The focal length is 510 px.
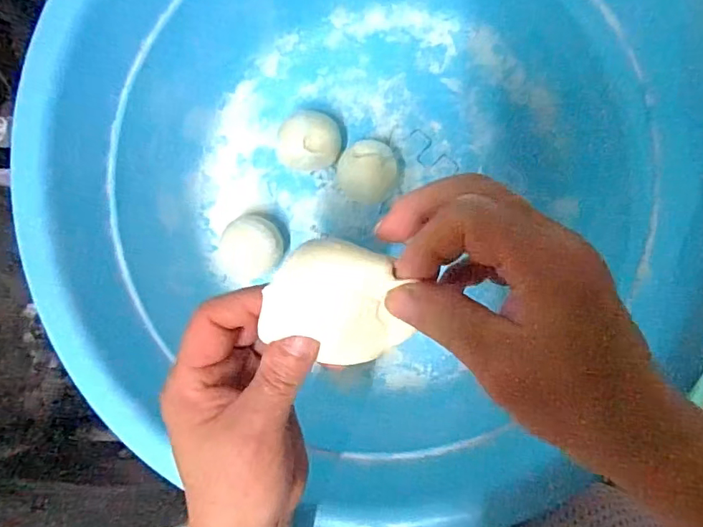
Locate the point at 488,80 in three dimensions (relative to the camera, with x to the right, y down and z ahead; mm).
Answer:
(133, -177, 496)

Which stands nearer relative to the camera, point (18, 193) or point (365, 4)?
point (18, 193)

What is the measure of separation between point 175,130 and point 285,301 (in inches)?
12.63

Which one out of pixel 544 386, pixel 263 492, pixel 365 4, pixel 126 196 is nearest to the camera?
pixel 544 386

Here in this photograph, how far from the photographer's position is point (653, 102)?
1.171ft

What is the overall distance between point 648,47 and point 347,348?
296 mm

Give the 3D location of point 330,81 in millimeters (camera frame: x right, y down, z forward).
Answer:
(-21, -185, 525)

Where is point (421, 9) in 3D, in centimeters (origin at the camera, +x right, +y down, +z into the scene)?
(6.7, -24.2, 49.3)

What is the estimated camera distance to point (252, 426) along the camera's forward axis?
9.54 inches

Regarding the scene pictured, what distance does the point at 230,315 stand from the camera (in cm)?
25.4

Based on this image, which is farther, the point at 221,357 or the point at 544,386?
the point at 221,357

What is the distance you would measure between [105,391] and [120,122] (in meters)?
0.222

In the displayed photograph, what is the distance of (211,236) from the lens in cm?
55.0

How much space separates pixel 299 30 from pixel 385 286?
0.375m

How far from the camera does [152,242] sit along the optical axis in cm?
47.9

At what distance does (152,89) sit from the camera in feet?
1.494

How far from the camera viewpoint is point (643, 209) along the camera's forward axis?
0.374 m

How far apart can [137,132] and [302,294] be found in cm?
30.1

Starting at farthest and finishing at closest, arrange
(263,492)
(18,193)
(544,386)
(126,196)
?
(126,196)
(18,193)
(263,492)
(544,386)

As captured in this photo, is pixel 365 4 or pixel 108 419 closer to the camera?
pixel 108 419

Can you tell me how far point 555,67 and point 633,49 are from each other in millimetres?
87

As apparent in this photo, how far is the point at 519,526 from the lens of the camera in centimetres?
33.5

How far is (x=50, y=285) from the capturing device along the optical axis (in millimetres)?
390
